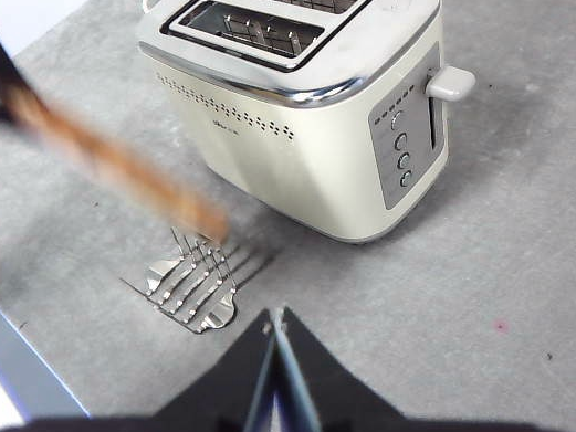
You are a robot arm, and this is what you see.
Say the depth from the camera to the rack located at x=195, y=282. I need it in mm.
477 mm.
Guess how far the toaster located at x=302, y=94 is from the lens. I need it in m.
0.321 m.
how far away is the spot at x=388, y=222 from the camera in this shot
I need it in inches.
16.6 in.
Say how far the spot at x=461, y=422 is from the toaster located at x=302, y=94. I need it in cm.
28.2 cm.
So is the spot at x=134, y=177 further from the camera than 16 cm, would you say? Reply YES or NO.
YES.
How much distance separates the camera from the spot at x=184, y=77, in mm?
401 mm.
